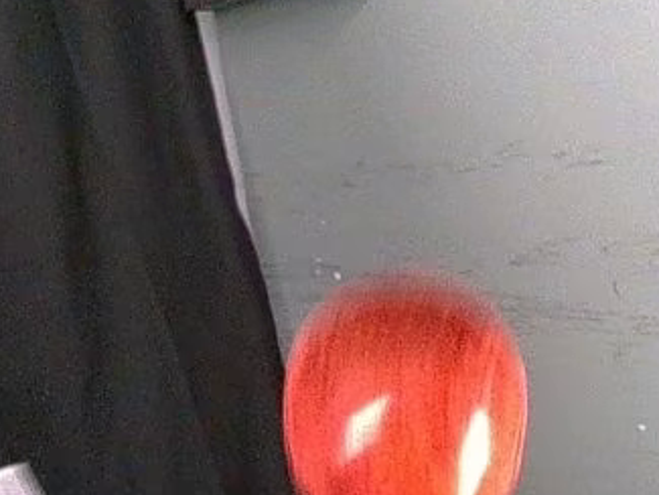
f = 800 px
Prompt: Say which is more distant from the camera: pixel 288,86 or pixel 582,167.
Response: pixel 288,86

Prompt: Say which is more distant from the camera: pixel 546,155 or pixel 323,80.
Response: pixel 323,80

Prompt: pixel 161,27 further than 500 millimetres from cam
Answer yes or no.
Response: Yes

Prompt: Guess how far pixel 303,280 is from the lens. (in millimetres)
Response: 898

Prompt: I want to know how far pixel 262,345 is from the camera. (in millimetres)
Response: 901

